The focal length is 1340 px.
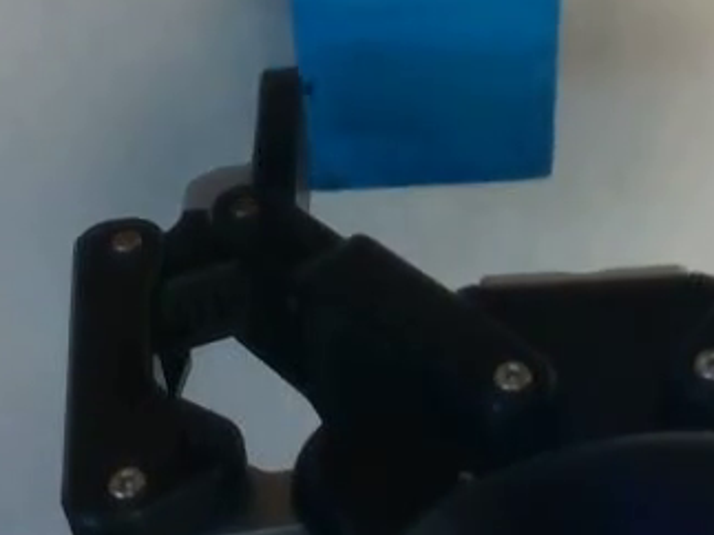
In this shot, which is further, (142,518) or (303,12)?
(303,12)

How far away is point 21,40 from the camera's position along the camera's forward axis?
30.9 cm

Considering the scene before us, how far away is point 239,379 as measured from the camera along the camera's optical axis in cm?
37.9

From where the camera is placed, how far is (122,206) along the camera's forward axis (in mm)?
339

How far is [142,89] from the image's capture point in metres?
0.317

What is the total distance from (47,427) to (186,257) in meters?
0.225

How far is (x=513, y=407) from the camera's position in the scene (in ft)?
0.429

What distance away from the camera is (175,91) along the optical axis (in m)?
0.317

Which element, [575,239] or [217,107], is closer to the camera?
[217,107]

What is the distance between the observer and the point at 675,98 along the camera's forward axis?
32.0 cm

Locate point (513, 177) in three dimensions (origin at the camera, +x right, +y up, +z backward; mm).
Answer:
(32, 18, -272)

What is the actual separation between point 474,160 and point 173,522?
14.0 centimetres

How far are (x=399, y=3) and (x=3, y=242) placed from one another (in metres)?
0.146

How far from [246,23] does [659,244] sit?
12.2cm

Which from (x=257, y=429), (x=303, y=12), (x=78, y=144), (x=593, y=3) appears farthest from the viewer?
(x=257, y=429)

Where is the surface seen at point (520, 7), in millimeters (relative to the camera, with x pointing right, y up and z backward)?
(30, 48, -247)

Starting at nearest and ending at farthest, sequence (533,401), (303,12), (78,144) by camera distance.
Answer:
1. (533,401)
2. (303,12)
3. (78,144)

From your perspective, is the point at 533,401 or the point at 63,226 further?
the point at 63,226

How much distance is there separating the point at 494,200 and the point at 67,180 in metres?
0.107

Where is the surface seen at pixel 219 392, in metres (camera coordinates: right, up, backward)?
(-0.039, -0.036, -0.382)

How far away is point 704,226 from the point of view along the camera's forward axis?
344 millimetres

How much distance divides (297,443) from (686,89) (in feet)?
0.505

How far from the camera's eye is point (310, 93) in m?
0.259
